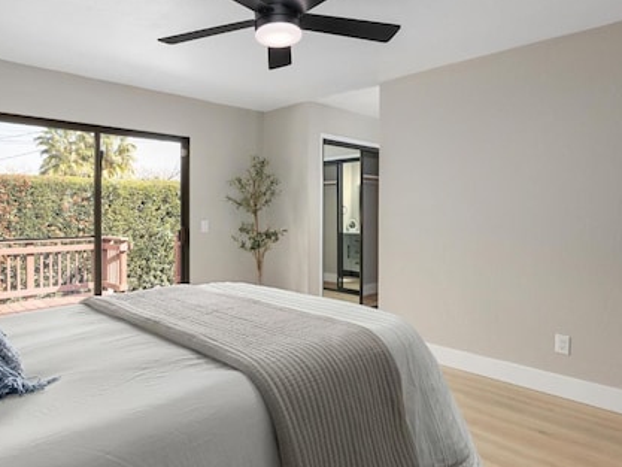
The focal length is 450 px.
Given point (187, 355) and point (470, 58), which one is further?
point (470, 58)

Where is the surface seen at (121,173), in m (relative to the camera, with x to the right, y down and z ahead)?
(-1.82, -0.57, 4.13)

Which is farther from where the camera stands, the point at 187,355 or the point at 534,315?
the point at 534,315

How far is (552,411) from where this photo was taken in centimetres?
305

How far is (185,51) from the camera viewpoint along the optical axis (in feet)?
10.4

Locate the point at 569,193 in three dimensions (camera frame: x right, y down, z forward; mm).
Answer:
(1742, -283, 3193)

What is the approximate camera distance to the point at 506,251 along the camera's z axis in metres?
3.49

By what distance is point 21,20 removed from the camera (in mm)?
2580

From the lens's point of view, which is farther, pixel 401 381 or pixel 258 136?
pixel 258 136

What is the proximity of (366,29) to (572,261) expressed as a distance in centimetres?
217

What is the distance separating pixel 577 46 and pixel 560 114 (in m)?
0.45

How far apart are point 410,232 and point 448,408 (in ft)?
7.12

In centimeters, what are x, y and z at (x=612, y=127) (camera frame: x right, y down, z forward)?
(192, -69, 301)

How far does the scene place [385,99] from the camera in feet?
13.5

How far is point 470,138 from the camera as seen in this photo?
11.8ft

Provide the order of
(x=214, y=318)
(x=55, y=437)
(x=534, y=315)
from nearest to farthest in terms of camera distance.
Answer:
(x=55, y=437)
(x=214, y=318)
(x=534, y=315)

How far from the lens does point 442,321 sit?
12.7 feet

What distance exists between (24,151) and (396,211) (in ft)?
10.6

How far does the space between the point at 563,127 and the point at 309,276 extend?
283cm

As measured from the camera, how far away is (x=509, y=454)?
250 centimetres

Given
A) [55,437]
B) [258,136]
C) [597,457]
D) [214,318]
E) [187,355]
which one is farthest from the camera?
[258,136]

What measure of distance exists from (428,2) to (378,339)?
6.30 feet

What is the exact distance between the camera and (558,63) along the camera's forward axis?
3180 mm
